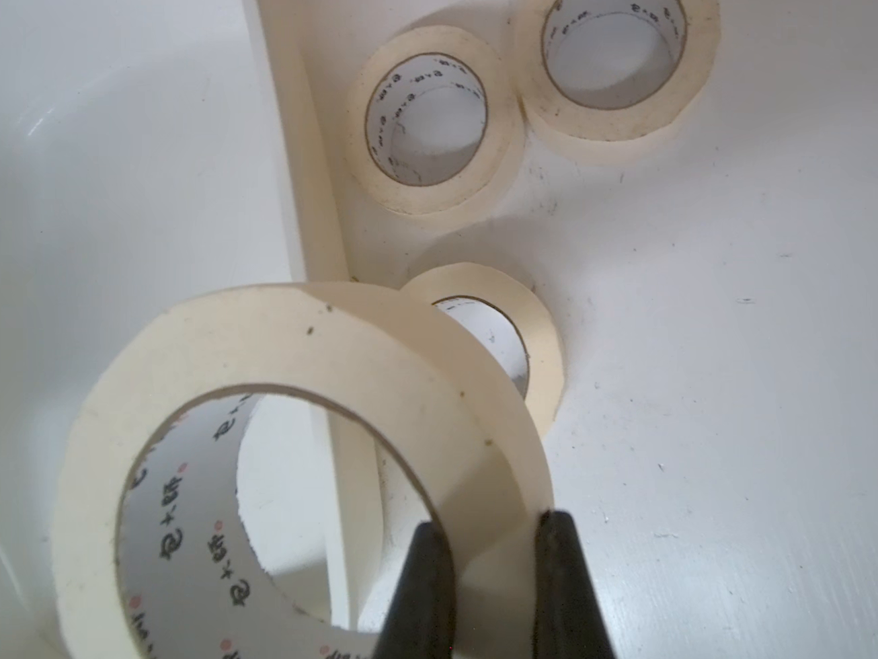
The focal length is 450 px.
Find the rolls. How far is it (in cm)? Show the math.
Pixel: (429, 46)
Endpoints: (384, 207), (488, 45)
Size in pixels = √((488 − 384)² + (207 − 45)²) = 193 px
Actual size ≈ 11.2 cm
Distance = focal length × actual size ÷ size in pixels = 450 × 11.2 ÷ 193 = 26.1 cm
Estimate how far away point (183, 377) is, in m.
0.091
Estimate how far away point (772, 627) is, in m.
0.249
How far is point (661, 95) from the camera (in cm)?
25.1
